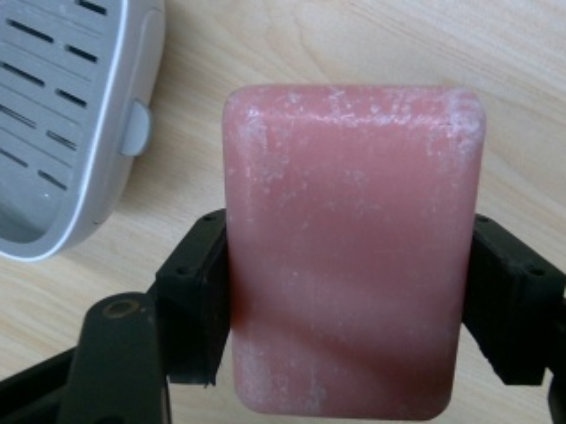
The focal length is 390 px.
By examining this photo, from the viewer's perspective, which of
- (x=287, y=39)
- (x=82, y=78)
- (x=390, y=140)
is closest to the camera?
(x=390, y=140)

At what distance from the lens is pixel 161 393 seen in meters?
0.052

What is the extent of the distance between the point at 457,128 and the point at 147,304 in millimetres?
65

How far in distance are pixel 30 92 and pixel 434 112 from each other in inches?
6.17

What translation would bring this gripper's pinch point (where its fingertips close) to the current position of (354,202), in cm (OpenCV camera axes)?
(-0.3, -0.8, -3.7)

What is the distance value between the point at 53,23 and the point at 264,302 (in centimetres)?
13.7

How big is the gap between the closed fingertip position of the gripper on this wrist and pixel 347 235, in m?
0.035

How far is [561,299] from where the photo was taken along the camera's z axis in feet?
0.216

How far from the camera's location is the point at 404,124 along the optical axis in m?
0.069

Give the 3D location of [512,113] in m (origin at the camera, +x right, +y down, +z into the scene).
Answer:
(0.099, -0.042, 0.159)

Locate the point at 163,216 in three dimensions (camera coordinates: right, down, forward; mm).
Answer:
(-59, 2, 194)

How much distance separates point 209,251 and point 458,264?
0.051 metres

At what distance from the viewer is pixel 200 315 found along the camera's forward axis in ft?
0.236

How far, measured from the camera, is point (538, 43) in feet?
0.496

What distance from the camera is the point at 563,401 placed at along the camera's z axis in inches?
2.49

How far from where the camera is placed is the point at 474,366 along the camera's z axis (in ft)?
0.615

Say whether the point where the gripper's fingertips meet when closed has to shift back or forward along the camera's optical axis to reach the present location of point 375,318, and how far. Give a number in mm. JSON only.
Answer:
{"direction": "back", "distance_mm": 32}

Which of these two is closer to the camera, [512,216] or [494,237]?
[494,237]

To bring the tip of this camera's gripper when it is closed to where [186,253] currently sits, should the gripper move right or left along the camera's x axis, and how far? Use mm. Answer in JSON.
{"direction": "left", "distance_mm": 36}

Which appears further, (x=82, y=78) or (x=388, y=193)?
(x=82, y=78)

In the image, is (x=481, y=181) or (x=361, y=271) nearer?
(x=361, y=271)

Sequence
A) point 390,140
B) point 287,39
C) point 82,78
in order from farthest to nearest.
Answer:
point 287,39 > point 82,78 > point 390,140

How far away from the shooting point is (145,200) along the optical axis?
0.636ft

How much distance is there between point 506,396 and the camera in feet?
0.618

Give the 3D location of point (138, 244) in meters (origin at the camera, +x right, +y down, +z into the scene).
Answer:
(-0.073, 0.017, 0.200)

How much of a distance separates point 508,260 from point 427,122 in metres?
0.031

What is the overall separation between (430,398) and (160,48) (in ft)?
0.472
